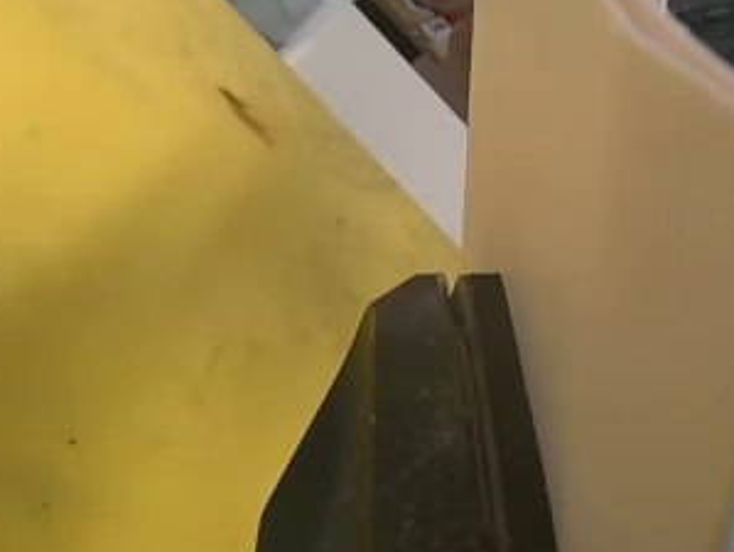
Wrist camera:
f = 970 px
- Which one is closer to the lens, the spot at [30, 469] or the spot at [195, 381], in this image?
- The spot at [30, 469].
- Which one is closer to the lens, the spot at [11, 325] or the spot at [268, 339], in this image?
- The spot at [11, 325].
- Which one is closer to the lens, the spot at [57, 354] or the spot at [94, 214], in this image?
- The spot at [57, 354].
- Depth to the spot at [185, 452], please. A rough figure will do.
- 9 inches.
